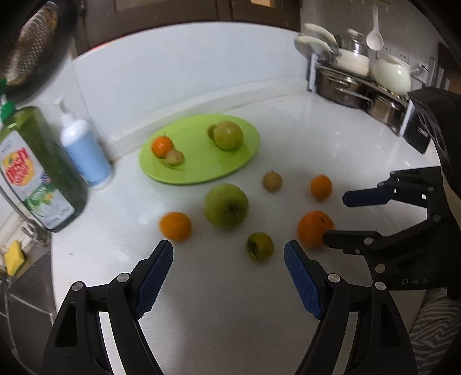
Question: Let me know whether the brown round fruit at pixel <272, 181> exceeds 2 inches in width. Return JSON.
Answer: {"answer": false}

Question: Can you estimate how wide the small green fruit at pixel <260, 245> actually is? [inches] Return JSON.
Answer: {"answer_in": 1.1}

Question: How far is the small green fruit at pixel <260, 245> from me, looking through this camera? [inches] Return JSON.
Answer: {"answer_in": 6.4}

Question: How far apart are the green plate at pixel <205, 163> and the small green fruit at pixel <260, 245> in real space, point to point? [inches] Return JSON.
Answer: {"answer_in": 6.7}

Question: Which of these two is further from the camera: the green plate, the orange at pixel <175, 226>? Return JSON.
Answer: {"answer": "green plate"}

